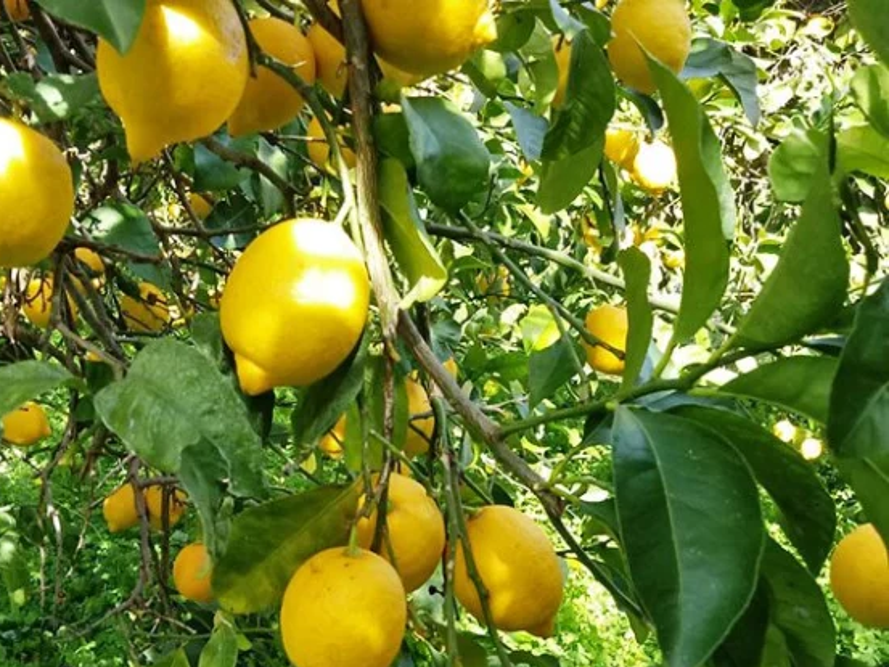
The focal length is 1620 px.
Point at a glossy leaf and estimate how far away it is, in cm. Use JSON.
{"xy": [687, 532], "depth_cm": 63.7}
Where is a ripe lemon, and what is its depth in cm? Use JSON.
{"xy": [294, 304], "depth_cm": 71.7}
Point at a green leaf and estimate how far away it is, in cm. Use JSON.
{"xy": [698, 203], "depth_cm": 68.7}
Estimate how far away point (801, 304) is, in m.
0.655
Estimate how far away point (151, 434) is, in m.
0.695
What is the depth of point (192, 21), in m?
0.724
